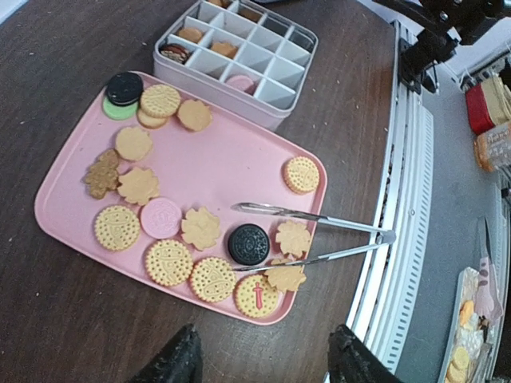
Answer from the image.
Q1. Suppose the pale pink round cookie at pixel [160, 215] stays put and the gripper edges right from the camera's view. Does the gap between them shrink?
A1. No.

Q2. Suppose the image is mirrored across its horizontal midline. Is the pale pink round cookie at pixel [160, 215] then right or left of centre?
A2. Left.

